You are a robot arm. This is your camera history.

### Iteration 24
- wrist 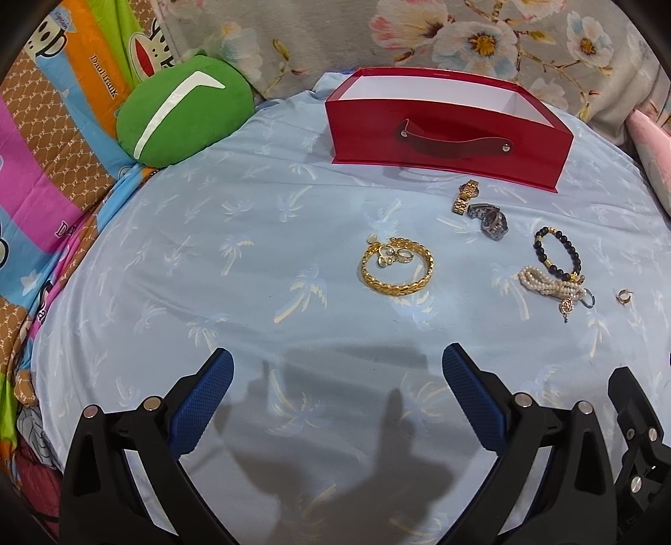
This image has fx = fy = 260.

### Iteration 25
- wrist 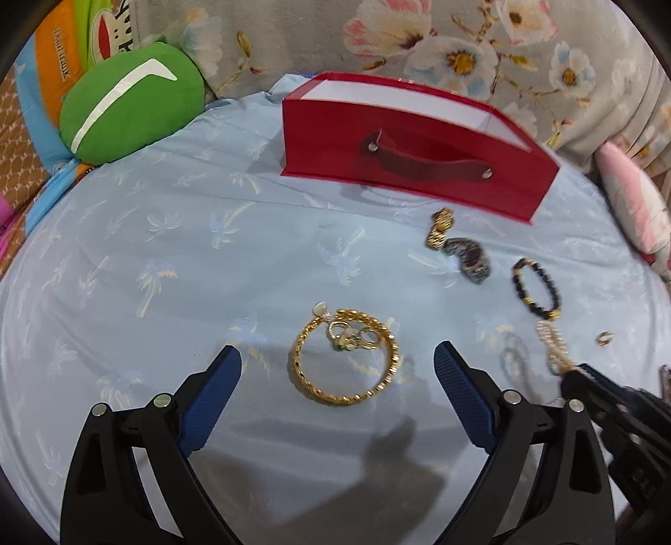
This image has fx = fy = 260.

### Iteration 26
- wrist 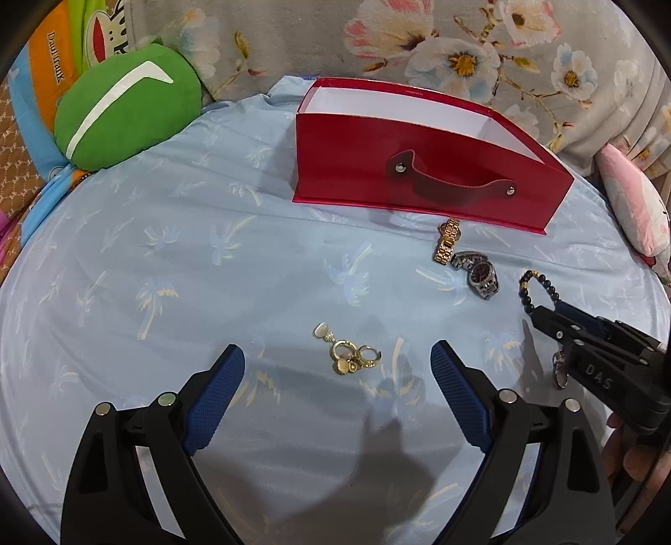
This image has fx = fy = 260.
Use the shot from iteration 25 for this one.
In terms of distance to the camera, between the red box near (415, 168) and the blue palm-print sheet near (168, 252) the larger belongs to the red box.
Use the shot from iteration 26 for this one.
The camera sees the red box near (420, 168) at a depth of 201mm.
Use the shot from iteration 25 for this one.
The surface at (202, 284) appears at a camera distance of 171mm.
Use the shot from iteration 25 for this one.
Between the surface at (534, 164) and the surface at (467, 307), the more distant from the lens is the surface at (534, 164).
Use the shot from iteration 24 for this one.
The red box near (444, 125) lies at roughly 241mm from the camera.
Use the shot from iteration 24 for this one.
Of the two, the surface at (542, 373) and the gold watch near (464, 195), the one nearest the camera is the surface at (542, 373).
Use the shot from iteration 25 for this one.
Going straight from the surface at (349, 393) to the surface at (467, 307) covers 108mm.
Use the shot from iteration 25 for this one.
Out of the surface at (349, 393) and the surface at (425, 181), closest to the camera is the surface at (349, 393).
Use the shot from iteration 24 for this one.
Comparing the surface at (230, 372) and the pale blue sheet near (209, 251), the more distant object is the pale blue sheet near (209, 251).
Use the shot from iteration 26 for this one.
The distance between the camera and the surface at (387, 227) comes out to 231mm.
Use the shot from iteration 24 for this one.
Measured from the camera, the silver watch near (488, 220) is 215mm away.
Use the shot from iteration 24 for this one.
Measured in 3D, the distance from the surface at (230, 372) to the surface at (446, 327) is 142mm.
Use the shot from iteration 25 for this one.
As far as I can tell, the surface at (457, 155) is 222mm from the camera.
